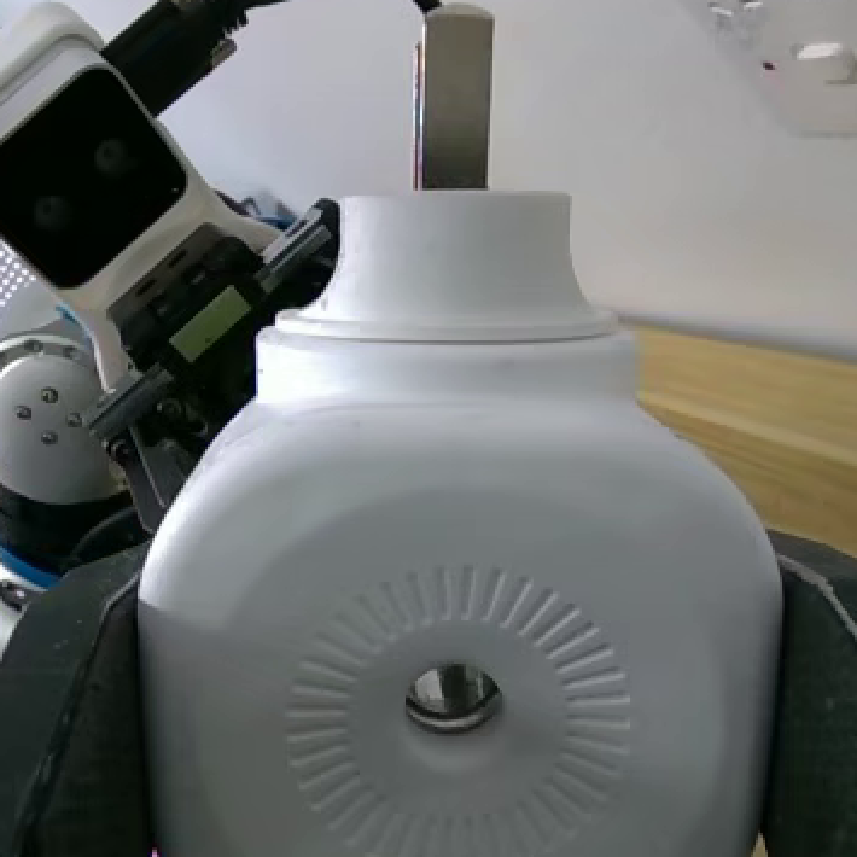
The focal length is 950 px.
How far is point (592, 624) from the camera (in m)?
0.080
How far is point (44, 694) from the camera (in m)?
0.070
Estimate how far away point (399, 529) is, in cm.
7.7
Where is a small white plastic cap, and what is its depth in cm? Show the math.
Pixel: (438, 266)
Edges: (447, 191), (447, 341)
Size in the image = 341 - 191 = 150 px
Real size ~ 1.3 cm
Depth = focal length * real size / size in the image = 950 * 1.3 / 150 = 8.2 cm
